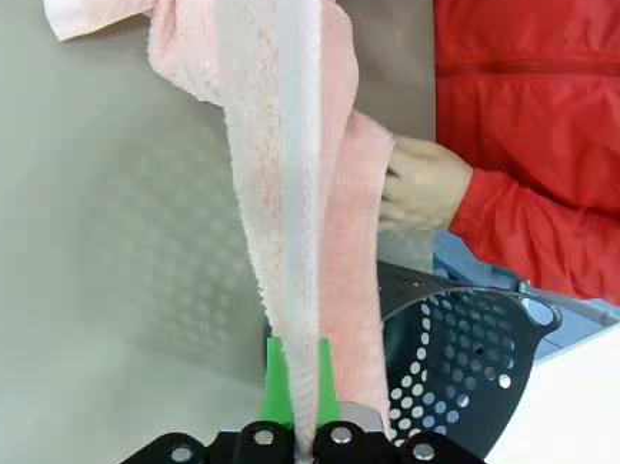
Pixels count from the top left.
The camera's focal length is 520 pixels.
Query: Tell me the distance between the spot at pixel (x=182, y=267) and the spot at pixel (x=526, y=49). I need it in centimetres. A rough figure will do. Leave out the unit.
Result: 41
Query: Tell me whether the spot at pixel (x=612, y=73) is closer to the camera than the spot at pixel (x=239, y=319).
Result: yes
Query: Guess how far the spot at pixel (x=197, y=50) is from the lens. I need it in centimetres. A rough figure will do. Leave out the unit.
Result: 42
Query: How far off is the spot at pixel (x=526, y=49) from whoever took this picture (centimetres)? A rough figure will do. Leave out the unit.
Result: 45
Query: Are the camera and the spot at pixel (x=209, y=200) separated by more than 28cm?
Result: yes
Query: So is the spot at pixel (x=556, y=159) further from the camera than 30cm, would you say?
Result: yes
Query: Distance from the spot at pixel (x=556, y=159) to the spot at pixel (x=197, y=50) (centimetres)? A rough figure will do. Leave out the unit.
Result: 35
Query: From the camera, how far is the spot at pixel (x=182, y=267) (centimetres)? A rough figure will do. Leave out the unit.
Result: 51
